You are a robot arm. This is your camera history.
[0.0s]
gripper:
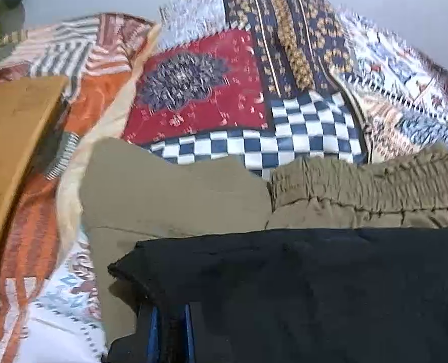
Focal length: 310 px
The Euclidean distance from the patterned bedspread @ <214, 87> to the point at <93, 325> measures 27.3 centimetres.
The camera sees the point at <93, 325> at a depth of 12.9 centimetres.
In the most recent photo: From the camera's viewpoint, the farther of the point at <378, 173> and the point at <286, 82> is the point at <286, 82>.
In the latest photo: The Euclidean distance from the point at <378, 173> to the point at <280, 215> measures 10.9 centimetres.
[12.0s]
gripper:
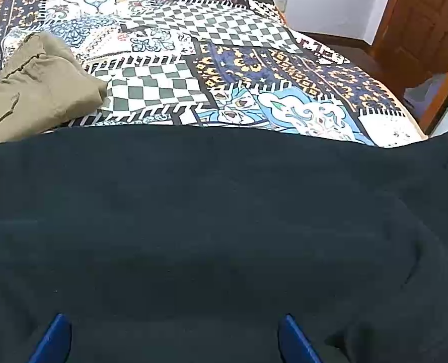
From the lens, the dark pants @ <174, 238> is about 14.2 centimetres away.
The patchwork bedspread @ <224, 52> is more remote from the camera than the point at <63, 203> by 20.4 centimetres.
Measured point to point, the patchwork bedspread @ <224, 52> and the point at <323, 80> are 13.6 centimetres apart.
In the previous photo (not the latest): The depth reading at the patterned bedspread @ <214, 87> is 33.2 centimetres.
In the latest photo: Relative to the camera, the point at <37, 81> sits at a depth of 25.5 centimetres.
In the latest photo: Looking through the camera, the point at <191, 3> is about 50.4 centimetres away.
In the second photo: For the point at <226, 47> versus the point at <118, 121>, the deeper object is the point at <226, 47>.
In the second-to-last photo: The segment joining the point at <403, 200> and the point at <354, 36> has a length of 32.7 centimetres.
